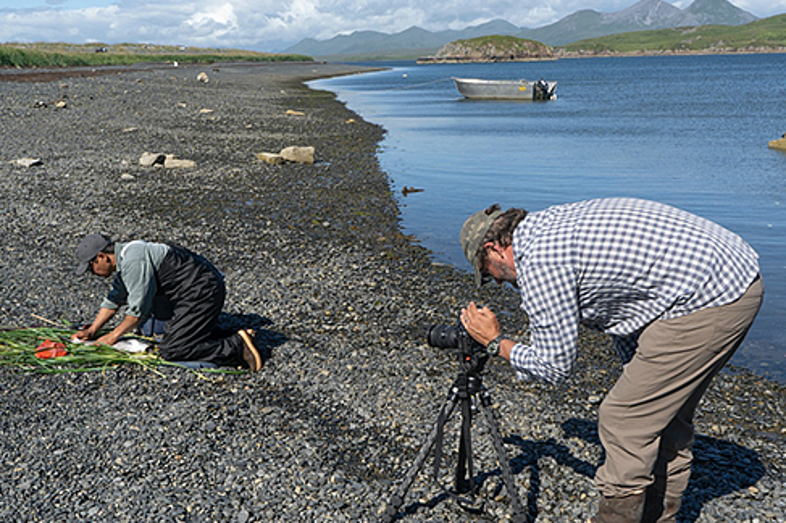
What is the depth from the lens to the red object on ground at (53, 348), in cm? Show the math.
Edge pixels: (34, 354), (67, 350)
True span parallel to the image plane ≈ 41.1 cm
Span in pixels = sqrt((67 - 34)^2 + (354 - 350)^2) = 33 px
Focal length ≈ 700 px
Distance = focal length * true span / span in pixels = 700 * 41.1 / 33 = 871.8 cm
